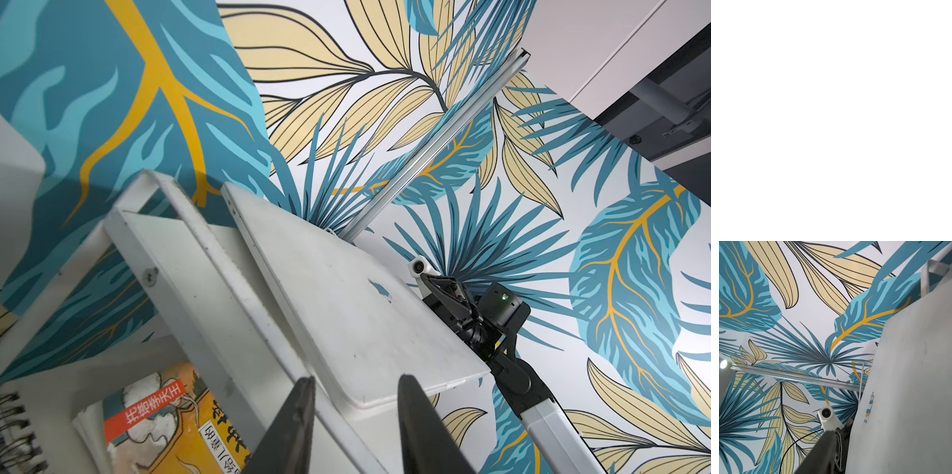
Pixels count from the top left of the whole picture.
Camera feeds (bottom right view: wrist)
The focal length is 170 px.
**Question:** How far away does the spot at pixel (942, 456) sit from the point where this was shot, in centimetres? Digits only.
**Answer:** 6.5

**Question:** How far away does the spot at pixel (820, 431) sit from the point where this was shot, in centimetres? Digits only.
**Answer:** 98.4

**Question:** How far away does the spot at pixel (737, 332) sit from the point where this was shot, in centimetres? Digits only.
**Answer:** 65.0

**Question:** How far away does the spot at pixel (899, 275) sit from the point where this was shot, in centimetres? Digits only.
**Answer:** 24.6

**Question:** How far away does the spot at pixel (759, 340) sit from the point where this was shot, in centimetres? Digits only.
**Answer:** 68.4

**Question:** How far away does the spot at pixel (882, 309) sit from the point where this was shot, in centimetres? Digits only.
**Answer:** 33.5

